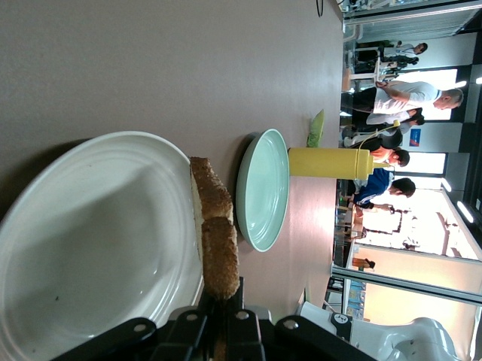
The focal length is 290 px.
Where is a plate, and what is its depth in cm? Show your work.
Pixel: (263, 176)
Endpoints: (259, 250), (266, 131)
Size in the image = sqrt((266 - 259)^2 + (250 - 131)^2) = 119 px
True size ≈ 19.2 cm
Depth = focal length * true size / size in the image = 290 * 19.2 / 119 = 46.8 cm
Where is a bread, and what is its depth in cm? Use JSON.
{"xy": [216, 235], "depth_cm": 13.7}
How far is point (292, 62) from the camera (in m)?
0.633
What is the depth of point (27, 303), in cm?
16.5
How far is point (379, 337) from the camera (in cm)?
76.0
